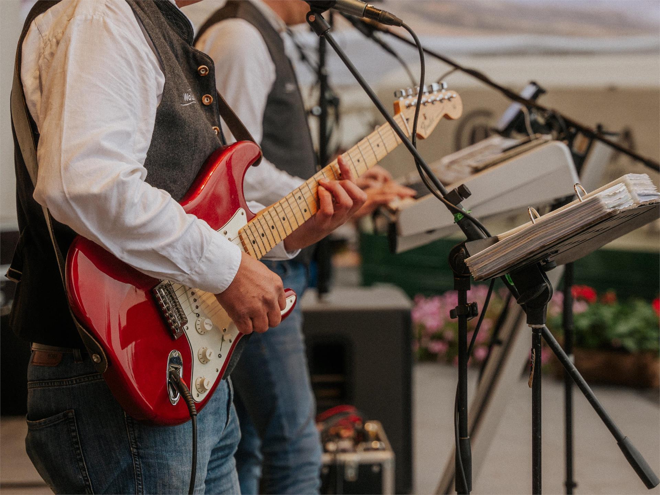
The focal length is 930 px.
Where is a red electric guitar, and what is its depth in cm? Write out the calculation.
Position in the image: (188, 312)
Endpoints: (106, 371), (436, 84)
Span in the image = √((436 - 106)² + (371 - 84)²) = 437 px
Physical span ≈ 72.5 cm
Distance from the camera = focal length × physical span / span in the image = 930 × 72.5 / 437 = 154.3 cm
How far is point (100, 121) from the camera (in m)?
1.36
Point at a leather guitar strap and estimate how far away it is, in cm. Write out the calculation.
Position in the image: (32, 169)
Endpoints: (19, 45), (101, 372)
Span in the image = √((101 - 19)² + (372 - 45)²) = 337 px
Physical span ≈ 52.7 cm
Distance from the camera = focal length × physical span / span in the image = 930 × 52.7 / 337 = 145.4 cm
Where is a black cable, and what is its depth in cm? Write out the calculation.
Position in the image: (415, 141)
Endpoints: (401, 24), (486, 236)
Span in the image = √((486 - 401)² + (236 - 24)²) = 228 px
Physical span ≈ 38.6 cm
Distance from the camera = focal length × physical span / span in the image = 930 × 38.6 / 228 = 157.4 cm
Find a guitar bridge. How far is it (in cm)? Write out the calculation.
Position in the image: (171, 308)
Endpoints: (161, 284), (181, 335)
Span in the image = √((181 - 161)² + (335 - 284)²) = 55 px
Physical span ≈ 9.0 cm
Distance from the camera = focal length × physical span / span in the image = 930 × 9.0 / 55 = 152.2 cm
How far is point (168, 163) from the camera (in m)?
1.53
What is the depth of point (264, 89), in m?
2.14
